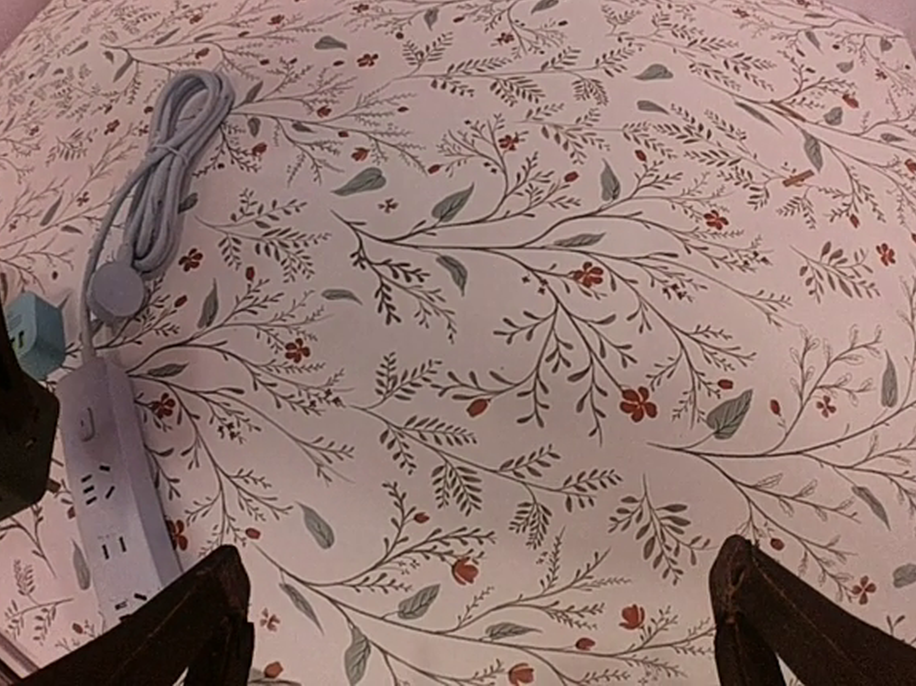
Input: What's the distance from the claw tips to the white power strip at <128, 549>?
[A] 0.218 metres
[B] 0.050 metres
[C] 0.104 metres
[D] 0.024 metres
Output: [A]
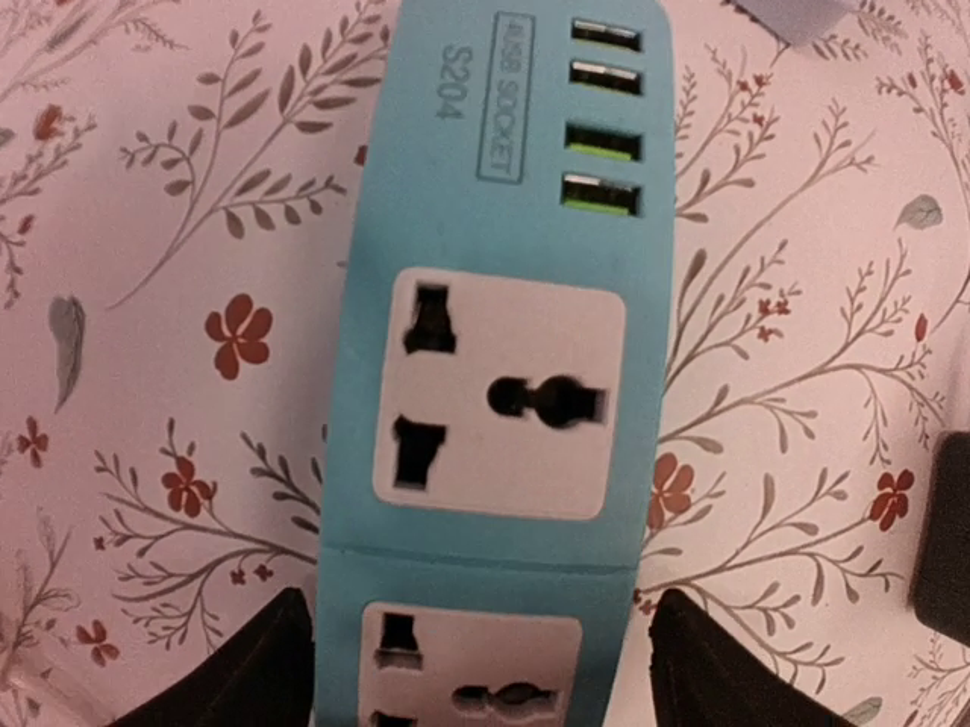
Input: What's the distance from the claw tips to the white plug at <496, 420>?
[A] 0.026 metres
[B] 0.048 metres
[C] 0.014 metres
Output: [B]
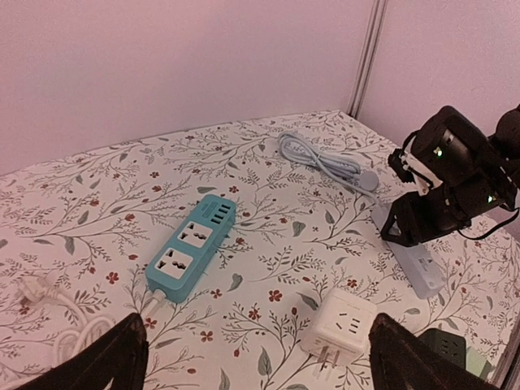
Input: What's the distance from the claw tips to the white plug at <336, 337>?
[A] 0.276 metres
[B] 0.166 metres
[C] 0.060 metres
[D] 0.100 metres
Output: [B]
